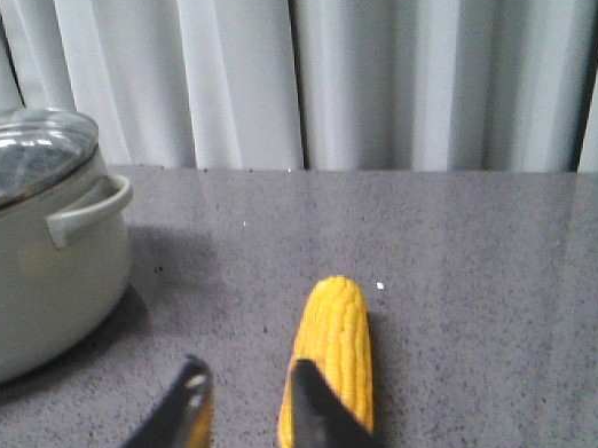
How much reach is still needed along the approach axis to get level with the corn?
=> 0.203 m
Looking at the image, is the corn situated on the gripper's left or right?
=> right
